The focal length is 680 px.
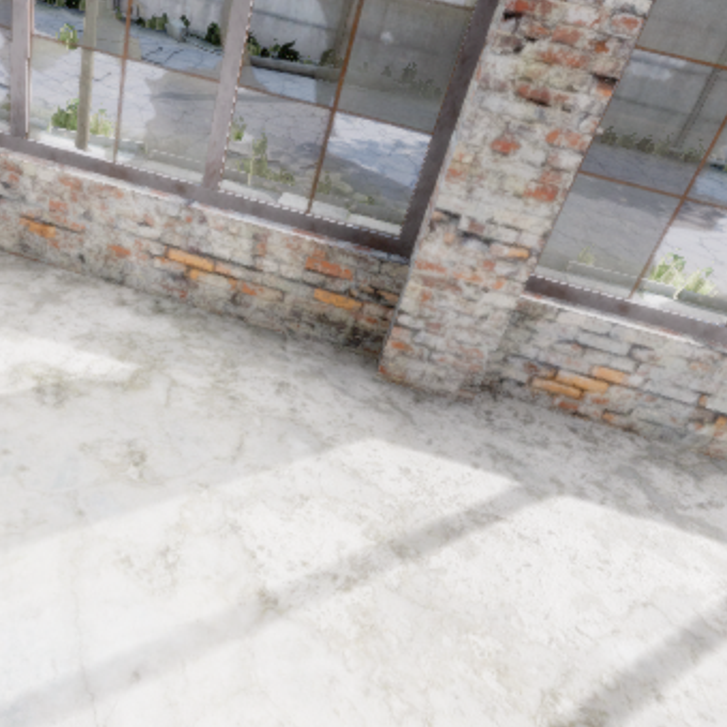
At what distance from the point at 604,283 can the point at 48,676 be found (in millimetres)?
8807

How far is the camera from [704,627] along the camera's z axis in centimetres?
354

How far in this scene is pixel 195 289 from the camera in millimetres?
4334

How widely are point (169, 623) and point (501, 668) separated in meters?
1.32

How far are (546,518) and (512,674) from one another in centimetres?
97

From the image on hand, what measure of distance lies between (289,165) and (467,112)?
7.45 meters

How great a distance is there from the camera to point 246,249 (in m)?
4.14

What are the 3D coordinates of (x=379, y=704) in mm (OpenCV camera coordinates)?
(27, 1220, 2718)

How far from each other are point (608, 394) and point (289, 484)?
2.17 meters

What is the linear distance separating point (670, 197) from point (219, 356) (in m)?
12.6

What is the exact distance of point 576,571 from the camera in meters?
3.57

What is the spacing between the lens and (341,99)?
14.7 m

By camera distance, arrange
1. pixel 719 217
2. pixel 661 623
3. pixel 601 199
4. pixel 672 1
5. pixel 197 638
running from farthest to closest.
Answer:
pixel 672 1 → pixel 719 217 → pixel 601 199 → pixel 661 623 → pixel 197 638

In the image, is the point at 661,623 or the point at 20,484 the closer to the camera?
the point at 20,484

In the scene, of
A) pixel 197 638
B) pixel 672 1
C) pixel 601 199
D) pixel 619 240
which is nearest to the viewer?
pixel 197 638

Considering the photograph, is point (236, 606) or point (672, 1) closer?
point (236, 606)

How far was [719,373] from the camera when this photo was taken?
4.38 metres

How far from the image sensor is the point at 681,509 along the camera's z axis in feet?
13.8

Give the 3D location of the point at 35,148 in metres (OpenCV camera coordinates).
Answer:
(-2.10, -1.37, 3.97)

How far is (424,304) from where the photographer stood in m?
4.04

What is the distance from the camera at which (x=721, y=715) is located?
319 cm

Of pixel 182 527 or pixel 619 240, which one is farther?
pixel 619 240

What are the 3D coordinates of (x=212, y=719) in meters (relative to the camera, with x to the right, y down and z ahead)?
(-0.54, 1.20, 2.46)
